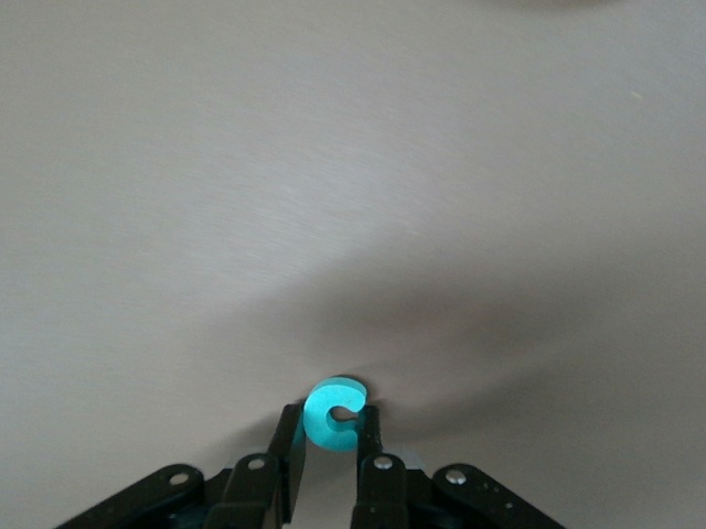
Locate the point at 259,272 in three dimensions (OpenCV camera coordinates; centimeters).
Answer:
(-3.7, 0.1, 16.4)

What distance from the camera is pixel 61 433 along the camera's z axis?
0.556 ft

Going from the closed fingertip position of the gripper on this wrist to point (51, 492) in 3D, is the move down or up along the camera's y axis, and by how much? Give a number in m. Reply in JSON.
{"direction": "down", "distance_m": 0.027}

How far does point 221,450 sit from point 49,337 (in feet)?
0.268

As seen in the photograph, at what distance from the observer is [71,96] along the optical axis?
165mm

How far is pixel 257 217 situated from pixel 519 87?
0.108 m

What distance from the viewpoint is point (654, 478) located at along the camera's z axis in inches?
6.24

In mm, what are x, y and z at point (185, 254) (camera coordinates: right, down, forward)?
(-66, -6, 165)

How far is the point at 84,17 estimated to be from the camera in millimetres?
163

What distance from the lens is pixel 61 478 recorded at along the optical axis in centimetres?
17.0

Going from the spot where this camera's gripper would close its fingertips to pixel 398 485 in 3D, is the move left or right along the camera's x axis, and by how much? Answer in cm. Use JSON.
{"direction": "right", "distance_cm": 2.1}

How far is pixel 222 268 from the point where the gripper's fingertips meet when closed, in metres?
0.075

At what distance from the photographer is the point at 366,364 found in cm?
16.3

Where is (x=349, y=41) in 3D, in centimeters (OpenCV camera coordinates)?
(-0.3, -8.5, 15.9)

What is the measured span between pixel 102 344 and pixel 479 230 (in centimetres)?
15.3

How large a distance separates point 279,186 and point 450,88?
73 millimetres

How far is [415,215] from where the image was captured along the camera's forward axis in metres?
0.160

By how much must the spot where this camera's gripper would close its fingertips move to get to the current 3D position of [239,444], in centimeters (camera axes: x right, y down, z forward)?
(-3.5, 0.6, 0.2)

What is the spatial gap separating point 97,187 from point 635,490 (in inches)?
9.28

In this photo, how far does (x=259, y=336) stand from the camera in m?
0.165

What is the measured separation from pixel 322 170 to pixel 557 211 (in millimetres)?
89

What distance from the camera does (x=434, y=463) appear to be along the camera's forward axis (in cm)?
16.3
